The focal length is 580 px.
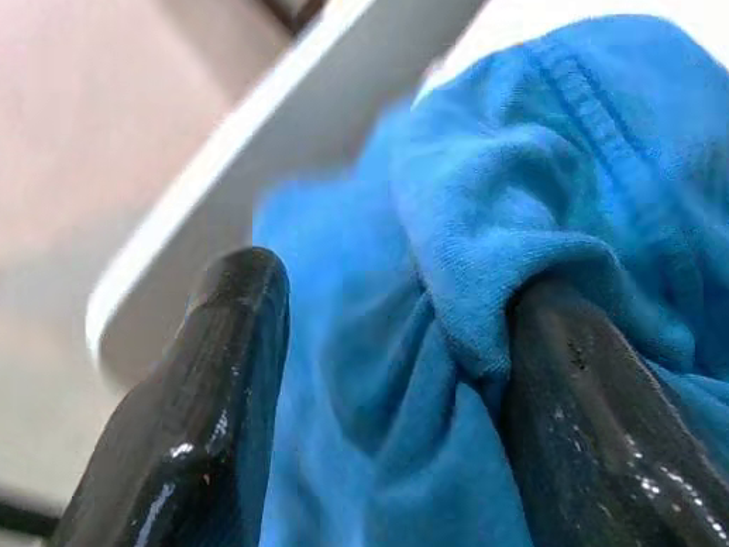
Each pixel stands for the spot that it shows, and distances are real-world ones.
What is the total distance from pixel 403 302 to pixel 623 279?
36mm

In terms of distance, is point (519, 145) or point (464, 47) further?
point (464, 47)

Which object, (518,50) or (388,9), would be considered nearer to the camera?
(518,50)

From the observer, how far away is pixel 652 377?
0.07 metres

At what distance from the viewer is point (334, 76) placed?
29.6 cm

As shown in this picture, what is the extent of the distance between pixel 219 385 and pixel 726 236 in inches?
3.62

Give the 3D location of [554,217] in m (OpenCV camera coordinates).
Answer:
(0.034, -0.010, 0.103)

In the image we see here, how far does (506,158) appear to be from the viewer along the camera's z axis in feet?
0.33

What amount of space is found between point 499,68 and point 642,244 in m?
0.05

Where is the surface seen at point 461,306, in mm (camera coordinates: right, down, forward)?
(14, 5, 84)

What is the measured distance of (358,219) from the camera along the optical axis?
0.13m

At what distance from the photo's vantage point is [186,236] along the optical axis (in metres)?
0.28

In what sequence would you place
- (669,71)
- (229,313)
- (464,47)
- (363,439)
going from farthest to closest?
(464,47) > (669,71) > (363,439) > (229,313)

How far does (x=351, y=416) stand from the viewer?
0.10 m

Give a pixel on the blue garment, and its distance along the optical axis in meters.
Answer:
(556, 178), 0.104 meters

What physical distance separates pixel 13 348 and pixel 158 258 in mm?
730

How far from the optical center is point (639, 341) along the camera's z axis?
96mm

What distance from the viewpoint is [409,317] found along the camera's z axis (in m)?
0.10
